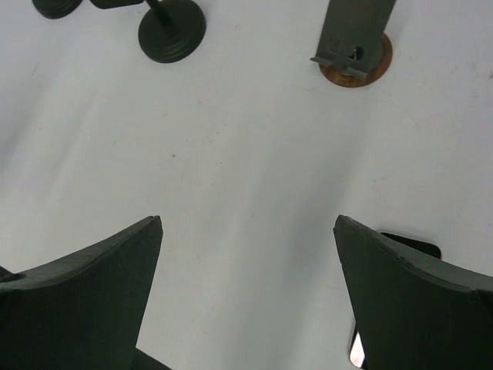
Question: How far left/right must the TCP travel to sit in line with the black stand located at (172, 31)? Answer in millimetres. Answer in JSON. Use signs: + is right.
Answer: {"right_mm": -119}

Question: If I'm looking through this camera, how far away is the black stand located at (172, 31)? Answer in millimetres. Answer in JSON.
Answer: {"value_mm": 460}

